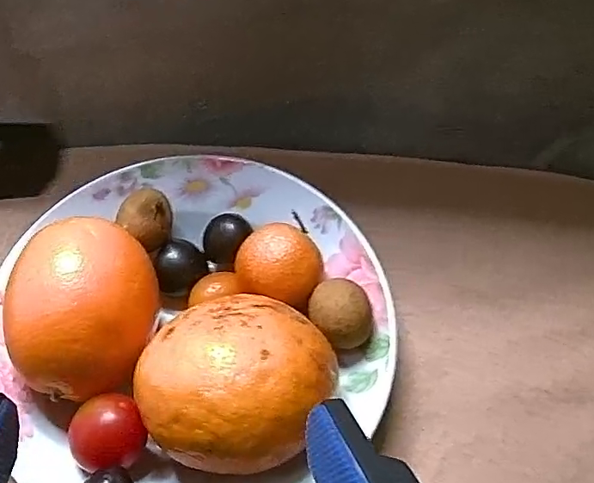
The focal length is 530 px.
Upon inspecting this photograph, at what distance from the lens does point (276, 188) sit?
0.25 m

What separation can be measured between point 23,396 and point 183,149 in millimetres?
154

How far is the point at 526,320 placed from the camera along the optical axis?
0.806 feet

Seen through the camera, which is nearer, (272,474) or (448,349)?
(272,474)

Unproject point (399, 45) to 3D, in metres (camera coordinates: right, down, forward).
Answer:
(0.049, -0.086, 0.223)

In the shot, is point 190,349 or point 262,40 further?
point 262,40

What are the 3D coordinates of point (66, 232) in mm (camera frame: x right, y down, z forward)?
(-92, -5, 199)

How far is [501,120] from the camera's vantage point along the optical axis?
9.66 inches

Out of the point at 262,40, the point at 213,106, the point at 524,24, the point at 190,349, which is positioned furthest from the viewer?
the point at 213,106

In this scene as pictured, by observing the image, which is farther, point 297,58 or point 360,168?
point 360,168

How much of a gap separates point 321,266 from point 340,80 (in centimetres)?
9.0

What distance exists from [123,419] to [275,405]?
63mm

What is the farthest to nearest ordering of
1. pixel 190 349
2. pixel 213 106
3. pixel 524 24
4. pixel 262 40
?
pixel 213 106 → pixel 262 40 → pixel 524 24 → pixel 190 349

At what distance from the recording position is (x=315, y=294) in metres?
0.21

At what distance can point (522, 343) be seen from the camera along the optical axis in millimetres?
240

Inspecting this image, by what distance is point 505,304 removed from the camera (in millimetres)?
249

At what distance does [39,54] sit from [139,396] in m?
0.17

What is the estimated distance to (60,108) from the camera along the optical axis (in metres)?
0.26

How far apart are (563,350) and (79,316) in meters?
0.23

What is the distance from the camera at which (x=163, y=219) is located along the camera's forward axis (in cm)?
24.0

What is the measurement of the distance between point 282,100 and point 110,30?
0.09 metres

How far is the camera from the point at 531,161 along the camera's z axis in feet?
0.87

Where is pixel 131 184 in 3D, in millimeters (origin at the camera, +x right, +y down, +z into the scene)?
(-83, -29, 258)
